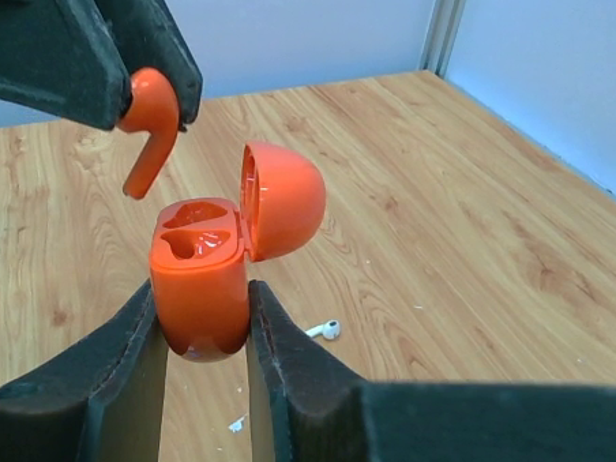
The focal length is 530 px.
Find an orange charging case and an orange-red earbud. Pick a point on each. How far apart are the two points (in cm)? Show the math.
Orange charging case: at (203, 240), depth ≈ 11.7 cm
Orange-red earbud: at (151, 113), depth ≈ 11.8 cm
Difference in the image plane ≈ 3.0 cm
Depth difference = 11.8 - 11.7 = 0.1 cm
Distance = sqrt(difference in the image plane^2 + depth difference^2) = sqrt(3.0^2 + 0.1^2) = 3.0 cm
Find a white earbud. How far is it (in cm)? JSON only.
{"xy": [331, 329], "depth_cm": 42.3}
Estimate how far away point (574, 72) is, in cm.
63.5
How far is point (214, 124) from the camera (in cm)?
69.3
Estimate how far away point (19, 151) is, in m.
0.636
